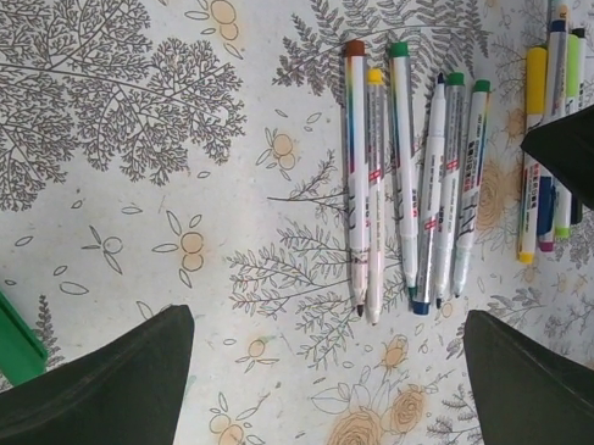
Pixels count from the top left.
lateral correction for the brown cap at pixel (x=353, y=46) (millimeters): 8 to the right
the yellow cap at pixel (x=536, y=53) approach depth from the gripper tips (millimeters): 235
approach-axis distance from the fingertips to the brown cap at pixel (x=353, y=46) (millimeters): 154
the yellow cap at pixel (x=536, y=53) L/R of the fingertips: right
